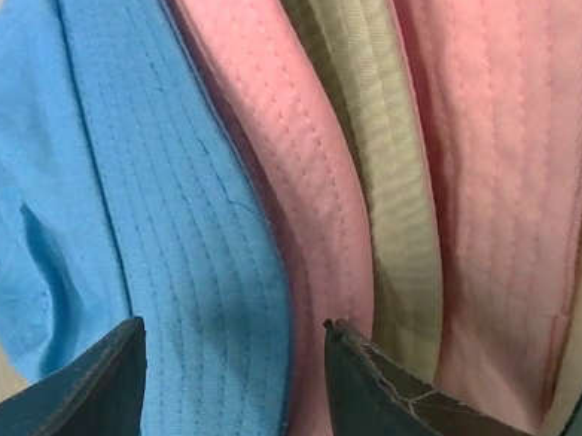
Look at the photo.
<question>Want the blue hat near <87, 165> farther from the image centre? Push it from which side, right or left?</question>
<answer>right</answer>
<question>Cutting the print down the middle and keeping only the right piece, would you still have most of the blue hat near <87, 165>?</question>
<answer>no</answer>
